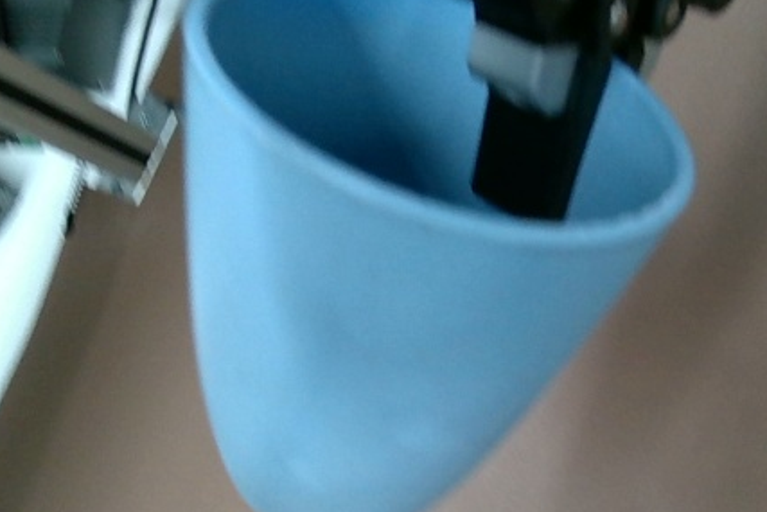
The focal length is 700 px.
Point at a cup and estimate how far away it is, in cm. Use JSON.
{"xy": [385, 318], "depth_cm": 15.0}
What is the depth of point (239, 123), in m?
0.135
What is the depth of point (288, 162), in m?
0.133
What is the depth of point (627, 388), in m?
0.424
